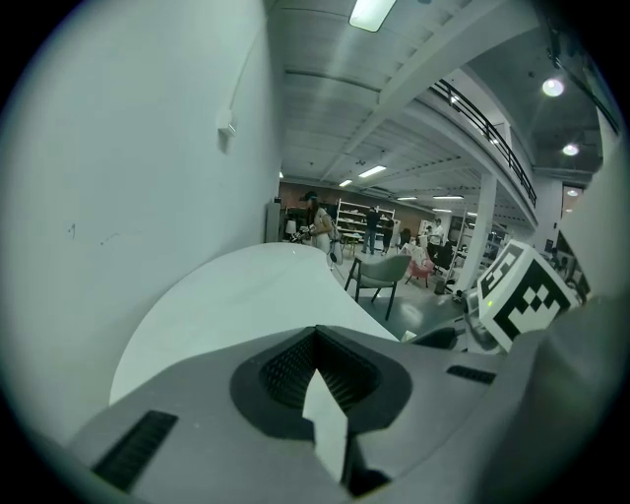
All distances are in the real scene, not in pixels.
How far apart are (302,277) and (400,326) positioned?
147.2cm

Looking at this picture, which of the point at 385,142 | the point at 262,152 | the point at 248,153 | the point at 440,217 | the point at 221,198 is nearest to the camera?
the point at 221,198

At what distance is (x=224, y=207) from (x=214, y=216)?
0.108 m

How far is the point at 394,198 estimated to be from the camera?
4854 mm

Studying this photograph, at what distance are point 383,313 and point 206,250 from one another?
1820 mm

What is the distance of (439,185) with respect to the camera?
382.4 cm

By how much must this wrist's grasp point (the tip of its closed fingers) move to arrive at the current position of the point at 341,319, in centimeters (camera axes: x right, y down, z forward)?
(6.2, 11.4, 24.9)

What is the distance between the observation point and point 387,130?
203.3 centimetres

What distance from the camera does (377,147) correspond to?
8.894ft

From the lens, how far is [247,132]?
0.688 meters

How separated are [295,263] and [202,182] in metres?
0.506

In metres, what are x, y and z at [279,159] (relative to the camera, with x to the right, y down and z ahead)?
(-0.488, -1.331, 1.876)

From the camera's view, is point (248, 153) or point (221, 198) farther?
point (248, 153)

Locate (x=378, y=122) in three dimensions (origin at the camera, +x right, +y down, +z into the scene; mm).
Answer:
(906, -1839, 1581)

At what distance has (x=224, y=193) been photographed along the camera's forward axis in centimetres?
61.9

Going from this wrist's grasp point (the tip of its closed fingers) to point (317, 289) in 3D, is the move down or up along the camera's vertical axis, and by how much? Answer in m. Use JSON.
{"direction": "down", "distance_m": 0.066}

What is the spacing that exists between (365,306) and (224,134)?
77.92 inches

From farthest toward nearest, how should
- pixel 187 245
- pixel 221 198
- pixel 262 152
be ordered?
pixel 262 152
pixel 221 198
pixel 187 245

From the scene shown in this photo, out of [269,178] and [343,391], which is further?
[269,178]

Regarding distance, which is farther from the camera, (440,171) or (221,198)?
(440,171)

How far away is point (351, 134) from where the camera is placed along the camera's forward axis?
2368 mm

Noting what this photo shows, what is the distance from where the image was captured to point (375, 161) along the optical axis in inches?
139.14

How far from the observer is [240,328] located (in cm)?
27.6

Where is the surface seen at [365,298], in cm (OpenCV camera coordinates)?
(70.5, 60.9, 191.0)

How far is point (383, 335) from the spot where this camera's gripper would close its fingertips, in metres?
0.296

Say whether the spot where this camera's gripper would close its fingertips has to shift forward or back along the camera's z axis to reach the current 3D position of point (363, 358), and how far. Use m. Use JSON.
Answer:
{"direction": "back", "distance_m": 0.051}

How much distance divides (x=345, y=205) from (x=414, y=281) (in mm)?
3270
